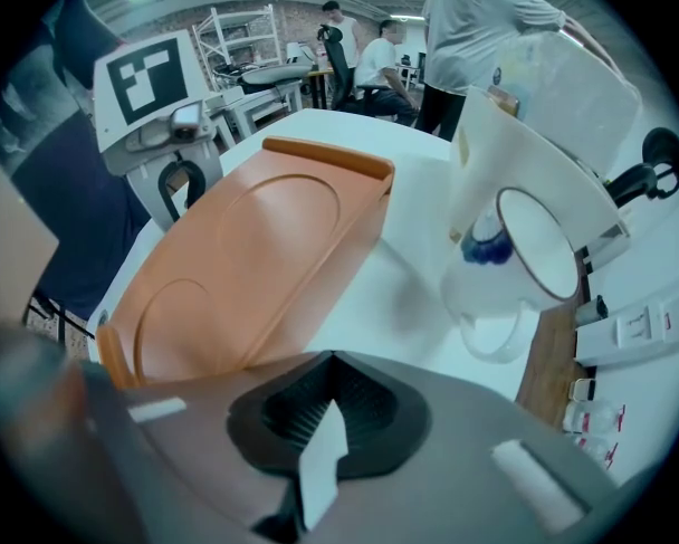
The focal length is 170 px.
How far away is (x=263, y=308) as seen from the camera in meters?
0.08

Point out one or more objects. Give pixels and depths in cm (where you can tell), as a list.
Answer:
- box [249,257]: 9.1 cm
- cup [516,257]

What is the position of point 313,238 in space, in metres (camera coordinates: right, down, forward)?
(-0.018, -0.023, 0.112)

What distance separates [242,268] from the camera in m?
0.09

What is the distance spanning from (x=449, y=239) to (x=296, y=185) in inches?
6.86

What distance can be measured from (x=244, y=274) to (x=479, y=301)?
149 millimetres

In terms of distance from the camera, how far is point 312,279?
0.340ft

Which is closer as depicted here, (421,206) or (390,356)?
(390,356)

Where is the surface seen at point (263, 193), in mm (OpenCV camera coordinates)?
(-59, -60, 116)

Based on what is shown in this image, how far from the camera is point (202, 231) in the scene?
0.323ft

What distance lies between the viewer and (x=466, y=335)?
0.11 meters

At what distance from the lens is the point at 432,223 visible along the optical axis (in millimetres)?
186

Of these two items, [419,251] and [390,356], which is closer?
[390,356]

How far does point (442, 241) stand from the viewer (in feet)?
0.58

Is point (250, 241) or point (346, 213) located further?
point (346, 213)

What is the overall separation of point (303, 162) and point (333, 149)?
2.8 centimetres

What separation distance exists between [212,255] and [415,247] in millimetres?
184

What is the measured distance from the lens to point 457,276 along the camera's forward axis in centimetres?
11.2
